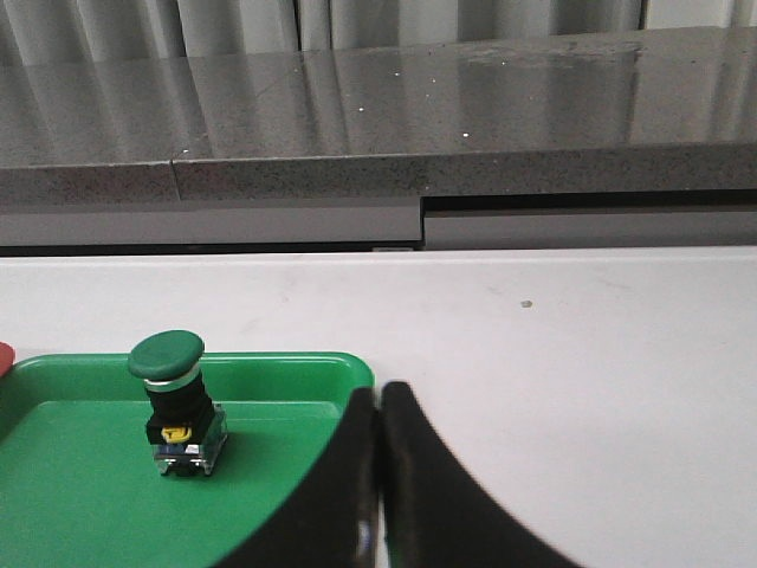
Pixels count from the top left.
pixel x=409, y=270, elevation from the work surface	0 mm
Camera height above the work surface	258 mm
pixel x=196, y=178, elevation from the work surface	82 mm
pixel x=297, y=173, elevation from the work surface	84 mm
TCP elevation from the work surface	173 mm
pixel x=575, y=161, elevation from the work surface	87 mm
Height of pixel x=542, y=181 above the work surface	70 mm
